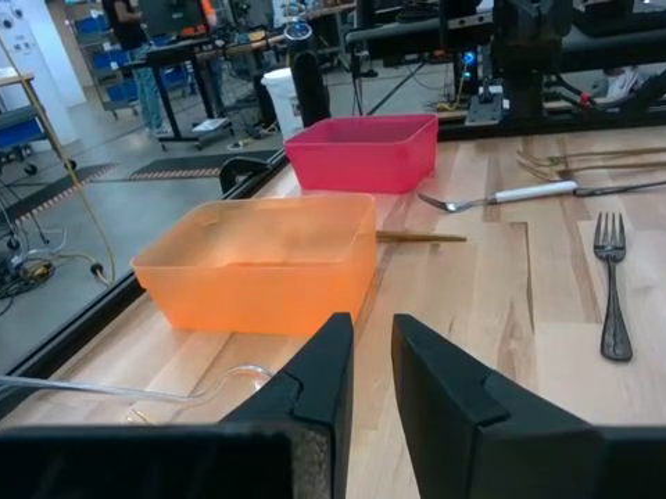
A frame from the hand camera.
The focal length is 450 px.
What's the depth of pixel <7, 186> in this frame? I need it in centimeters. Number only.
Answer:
414.1
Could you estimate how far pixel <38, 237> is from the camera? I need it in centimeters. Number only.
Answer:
312.4
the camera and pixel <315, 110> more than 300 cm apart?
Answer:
No
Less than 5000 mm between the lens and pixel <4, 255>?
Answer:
Yes
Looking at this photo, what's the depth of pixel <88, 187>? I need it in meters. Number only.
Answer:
4.045
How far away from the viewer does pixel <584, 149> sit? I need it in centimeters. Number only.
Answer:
57.6
